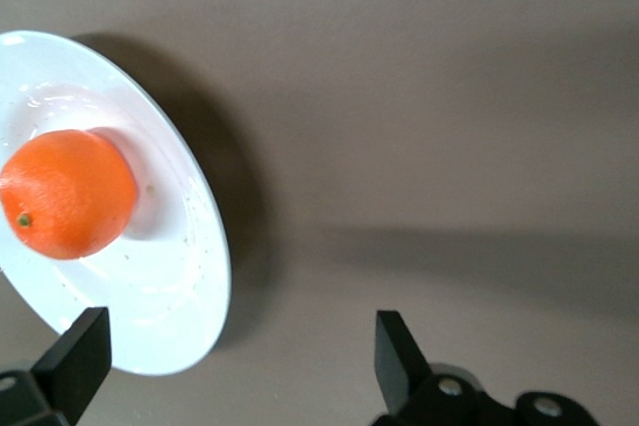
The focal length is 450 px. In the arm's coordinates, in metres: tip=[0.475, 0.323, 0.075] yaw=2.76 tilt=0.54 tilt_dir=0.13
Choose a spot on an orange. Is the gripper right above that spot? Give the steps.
Orange: pixel (68, 186)
Going straight down, the gripper lands at: (326, 222)
Offset right in the picture: about -0.124 m
Offset up in the picture: about 0.016 m
Picture right, in the arm's axes = (cos(yaw), sin(yaw)) = (cos(2.76), sin(2.76)) = (-0.928, 0.372)
Picture up, in the arm's axes = (-sin(yaw), cos(yaw)) = (-0.372, -0.928)
Move = offset right * picture right + offset up * picture up = -0.124 * (-0.928, 0.372) + 0.016 * (-0.372, -0.928) = (0.109, -0.061) m
Target = tip + move = (0.475, 0.323) + (0.109, -0.061) = (0.584, 0.262) m
Length of the move = sqrt(0.109^2 + (-0.061)^2) = 0.125 m
Lined up (within 0.02 m)? 0.125 >= 0.02, so no
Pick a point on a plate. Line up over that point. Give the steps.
Plate: pixel (29, 84)
Going straight down, the gripper lands at: (326, 222)
Offset right in the picture: about -0.183 m
Offset up in the picture: about 0.059 m
Picture right, in the arm's axes = (cos(yaw), sin(yaw)) = (cos(2.76), sin(2.76)) = (-0.928, 0.372)
Picture up, in the arm's axes = (-sin(yaw), cos(yaw)) = (-0.372, -0.928)
Move = offset right * picture right + offset up * picture up = -0.183 * (-0.928, 0.372) + 0.059 * (-0.372, -0.928) = (0.148, -0.123) m
Target = tip + move = (0.475, 0.323) + (0.148, -0.123) = (0.623, 0.200) m
Length of the move = sqrt(0.148^2 + (-0.123)^2) = 0.192 m
Lined up to begin with (within 0.02 m)? 0.192 >= 0.02, so no
